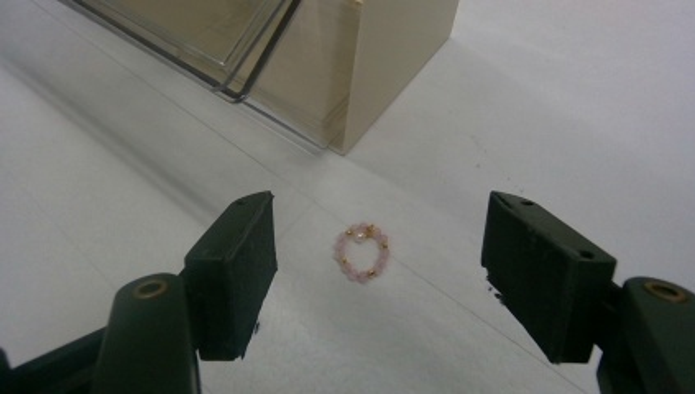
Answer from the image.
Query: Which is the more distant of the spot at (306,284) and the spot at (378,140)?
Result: Comparing how far the spot at (306,284) and the spot at (378,140) are from the camera, the farther is the spot at (378,140).
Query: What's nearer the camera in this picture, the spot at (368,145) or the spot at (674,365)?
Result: Of the spot at (368,145) and the spot at (674,365), the camera is closer to the spot at (674,365).
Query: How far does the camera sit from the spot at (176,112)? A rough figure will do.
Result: The spot at (176,112) is at a depth of 219 mm.
